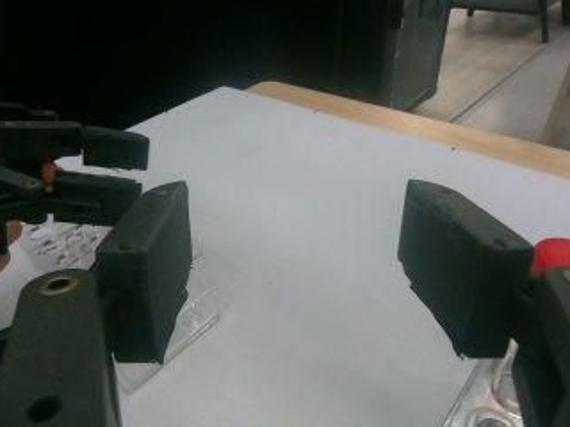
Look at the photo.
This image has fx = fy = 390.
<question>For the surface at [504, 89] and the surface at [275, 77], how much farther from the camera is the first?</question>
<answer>0.70 m</answer>
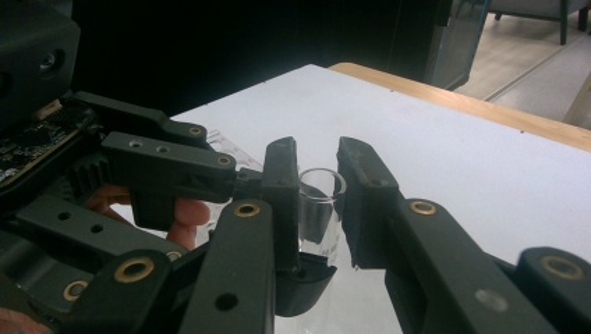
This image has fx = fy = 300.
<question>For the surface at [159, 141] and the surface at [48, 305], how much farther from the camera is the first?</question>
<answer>0.05 m</answer>
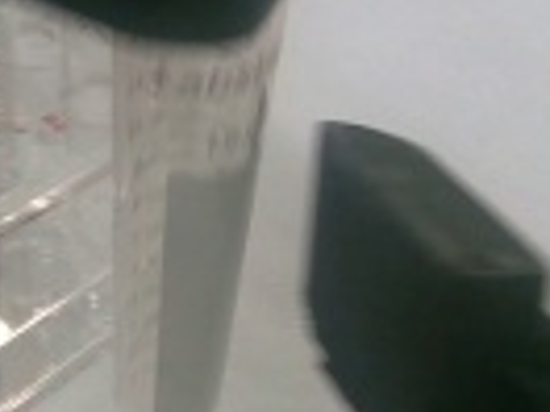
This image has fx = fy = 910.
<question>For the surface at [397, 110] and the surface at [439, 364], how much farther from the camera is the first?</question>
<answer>0.22 m</answer>
